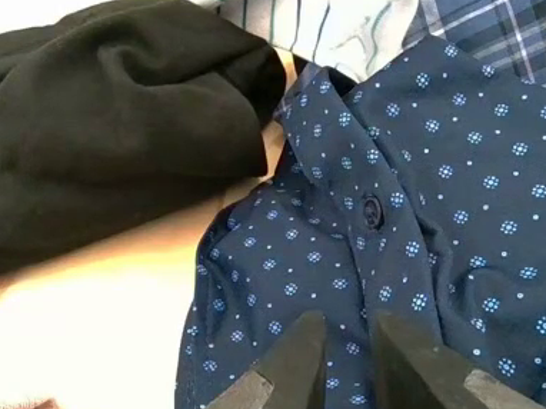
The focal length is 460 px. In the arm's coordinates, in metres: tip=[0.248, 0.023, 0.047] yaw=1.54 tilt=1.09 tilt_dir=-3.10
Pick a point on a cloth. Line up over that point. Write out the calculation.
Cloth: pixel (29, 138)
Going straight down, the gripper lands at: (350, 404)
Offset right in the picture ≈ -0.121 m
Offset up in the picture ≈ 0.099 m
Picture right, in the arm's axes = (cos(yaw), sin(yaw)) = (cos(1.54), sin(1.54)) = (0.031, 1.000)
Picture up, in the arm's axes = (-sin(yaw), cos(yaw)) = (-1.000, 0.031)
Move = offset right · picture right + offset up · picture up = -0.121 · (0.031, 1.000) + 0.099 · (-1.000, 0.031) = (-0.103, -0.118) m
New position = tip + move = (0.248, 0.023) + (-0.103, -0.118) = (0.145, -0.095) m
Distance to move = √((-0.103)² + (-0.118)²) = 0.157 m
Lined up to begin with (within 0.02 m)? 0.157 ≥ 0.02, so no
